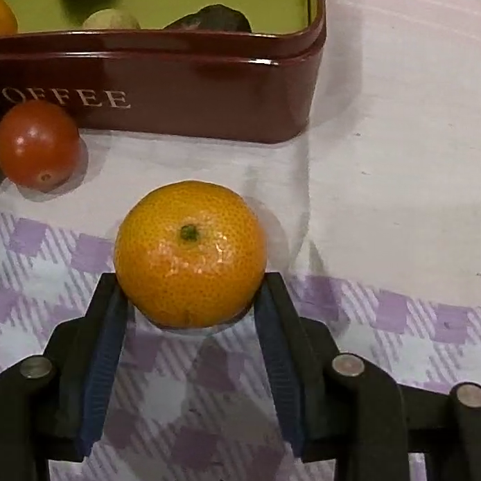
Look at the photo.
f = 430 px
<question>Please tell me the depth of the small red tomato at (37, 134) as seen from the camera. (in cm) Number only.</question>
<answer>13.4</answer>
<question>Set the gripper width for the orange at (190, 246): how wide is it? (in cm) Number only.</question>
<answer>4.1</answer>
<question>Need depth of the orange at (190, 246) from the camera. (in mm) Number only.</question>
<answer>105</answer>
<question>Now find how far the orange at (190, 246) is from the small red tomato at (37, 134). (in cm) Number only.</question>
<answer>6.6</answer>
